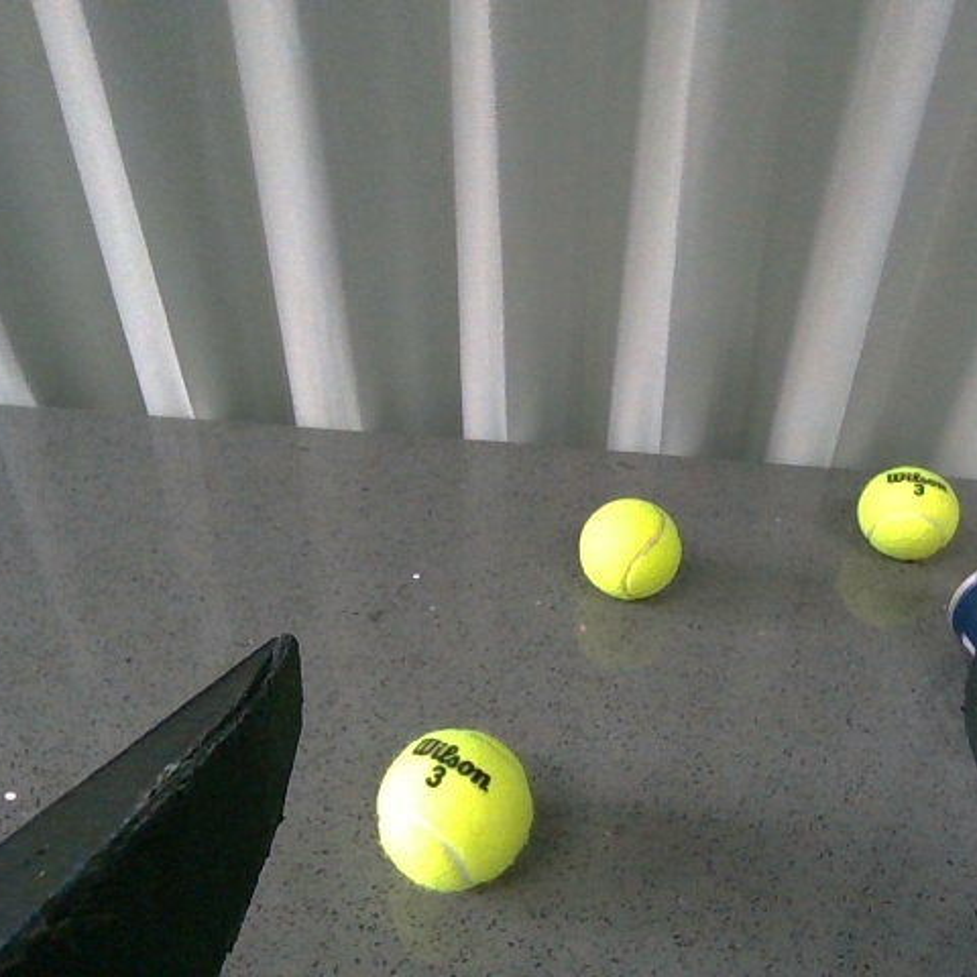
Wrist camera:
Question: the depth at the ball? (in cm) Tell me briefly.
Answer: It's roughly 33.0 centimetres from the lens.

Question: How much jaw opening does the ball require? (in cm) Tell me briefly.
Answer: Roughly 6.7 centimetres.

